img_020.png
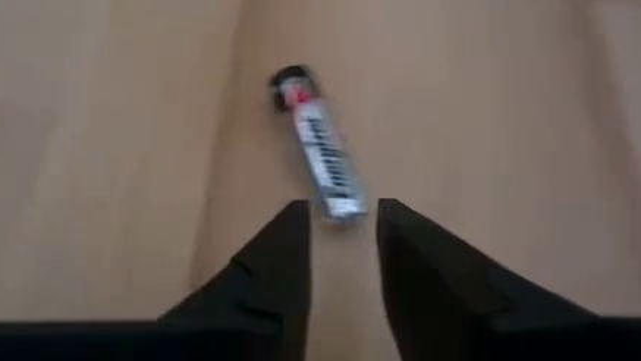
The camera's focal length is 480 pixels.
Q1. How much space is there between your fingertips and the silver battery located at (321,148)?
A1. ~4.2 centimetres

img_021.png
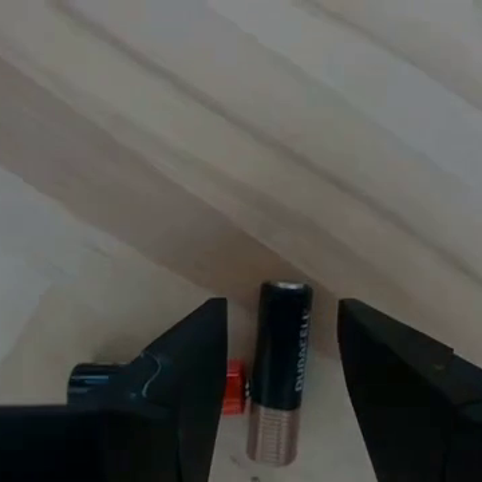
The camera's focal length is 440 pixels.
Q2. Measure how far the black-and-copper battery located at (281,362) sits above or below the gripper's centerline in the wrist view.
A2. Down by 1.3 centimetres

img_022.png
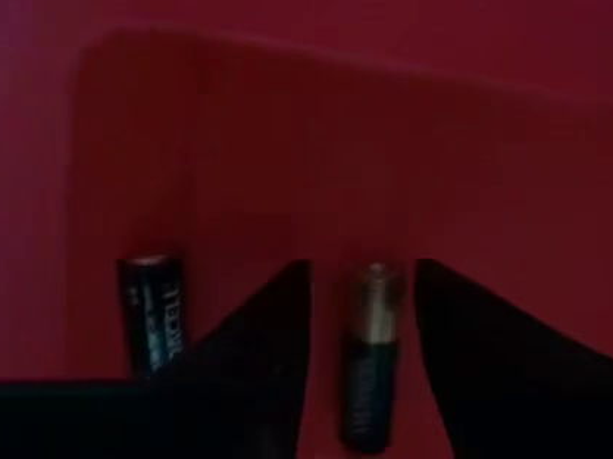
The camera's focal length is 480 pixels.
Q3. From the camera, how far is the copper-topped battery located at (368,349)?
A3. ~11.8 centimetres

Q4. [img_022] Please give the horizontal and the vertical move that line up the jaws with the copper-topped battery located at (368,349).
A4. Right by 0.2 centimetres / down by 2.0 centimetres

